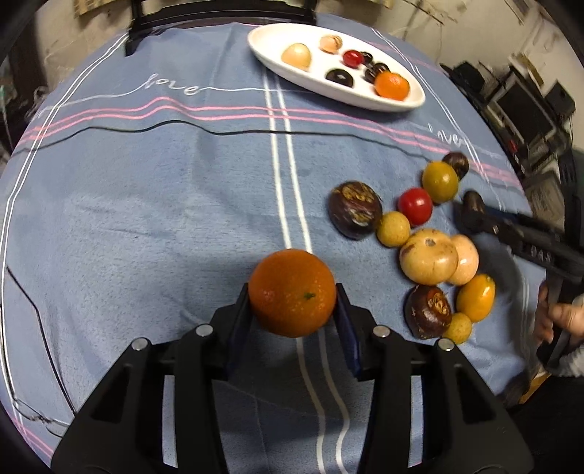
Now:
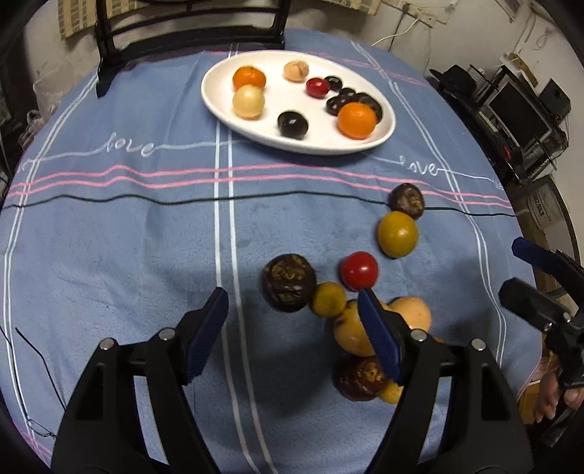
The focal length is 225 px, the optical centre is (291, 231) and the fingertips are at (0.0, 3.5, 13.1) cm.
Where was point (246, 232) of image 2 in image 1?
[306, 163]
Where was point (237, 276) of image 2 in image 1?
[300, 201]
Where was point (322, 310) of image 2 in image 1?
[389, 237]
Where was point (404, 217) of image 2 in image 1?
[446, 165]
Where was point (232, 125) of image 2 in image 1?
[285, 73]
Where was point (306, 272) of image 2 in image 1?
[374, 197]
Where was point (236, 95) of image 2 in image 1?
[286, 50]
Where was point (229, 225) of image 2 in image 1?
[288, 155]
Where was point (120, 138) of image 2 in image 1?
[161, 78]
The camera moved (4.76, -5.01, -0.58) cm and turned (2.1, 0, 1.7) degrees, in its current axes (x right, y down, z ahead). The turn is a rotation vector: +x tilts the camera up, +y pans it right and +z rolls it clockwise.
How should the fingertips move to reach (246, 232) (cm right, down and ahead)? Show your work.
In image 1: (306, 163)
Lens distortion: small
Corrected for the turn = (306, 163) rotated by (-2.1, 0, -1.7) degrees = (304, 171)
Parallax in y = 171 - 232 = -61 px
Pixels from centre = 171 - 231 = -60 px
Depth = (focal length * move down - pixels from centre * move ahead) / parallax = (225 * (-5.01) - (-60) * (-0.58)) / (-61) = (-1127.25 - 34.8) / (-61) = -1162.05 / (-61) = 19.1 cm
Right of the camera = (x - centre x) * depth / focal length = (246 - 291) * 19.1 / 225 = -3.8 cm
Down from the camera = (y - centre y) * depth / focal length = (232 - 231) * 19.1 / 225 = 0.1 cm
From the fingertips = (right, down, depth) - fingertips = (-3.8, 0.1, 19.1) - (0.0, 3.5, 13.1) = (-3.8, -3.4, 6.0) cm
Would the fingertips close on that exact spot? no
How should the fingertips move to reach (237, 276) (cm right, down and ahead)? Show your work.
In image 1: (300, 201)
Lens distortion: small
Corrected for the turn = (300, 201) rotated by (-2.1, 0, -1.7) degrees = (299, 209)
Parallax in y = 209 - 276 = -67 px
Pixels from centre = 209 - 231 = -22 px
Depth = (focal length * move down - pixels from centre * move ahead) / parallax = (225 * (-5.01) - (-22) * (-0.58)) / (-67) = (-1127.25 - 12.76) / (-67) = -1140.01 / (-67) = 17.0 cm
Right of the camera ≈ -4.2 cm
Down from the camera ≈ 3.5 cm
From the fingertips = (right, down, depth) - fingertips = (-4.2, 3.5, 17.0) - (0.0, 3.5, 13.1) = (-4.2, 0.0, 3.9) cm
Would the fingertips close on that exact spot? no
